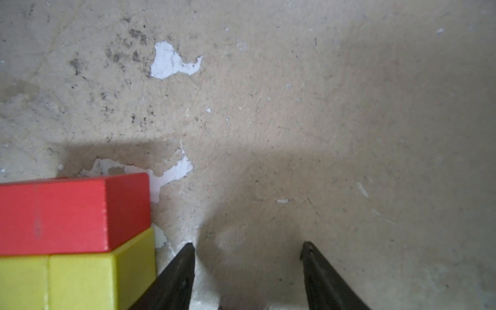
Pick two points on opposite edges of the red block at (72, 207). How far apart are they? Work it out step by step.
Physical size ≈ 3.0 cm
Edge pixels: (71, 179), (76, 252)
Size in the image = √((76 - 71)² + (252 - 179)²) = 73 px
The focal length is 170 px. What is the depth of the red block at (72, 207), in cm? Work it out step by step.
Distance = focal length × physical size / size in the image = 170 × 3.0 / 73 = 7.0 cm
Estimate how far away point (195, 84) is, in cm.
10.3
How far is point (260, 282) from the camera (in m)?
0.099
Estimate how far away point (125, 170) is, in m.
0.105
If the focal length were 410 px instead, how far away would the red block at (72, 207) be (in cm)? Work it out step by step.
Distance = focal length × physical size / size in the image = 410 × 3.0 / 73 = 16.8 cm
